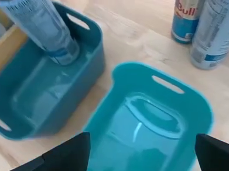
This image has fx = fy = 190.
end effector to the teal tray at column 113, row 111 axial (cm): 19.2
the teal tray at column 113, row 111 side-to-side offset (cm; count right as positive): -3.2
